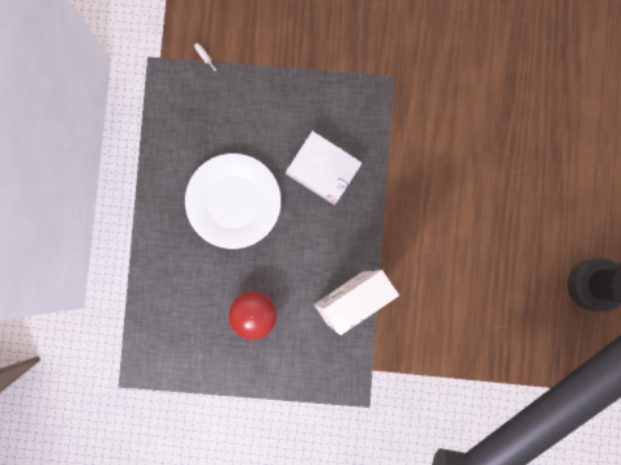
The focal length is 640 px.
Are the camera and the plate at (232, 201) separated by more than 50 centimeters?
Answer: Yep.
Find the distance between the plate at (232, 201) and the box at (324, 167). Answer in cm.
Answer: Looks like 14.7 centimeters.
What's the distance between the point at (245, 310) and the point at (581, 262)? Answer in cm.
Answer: The distance is about 51.2 centimeters.
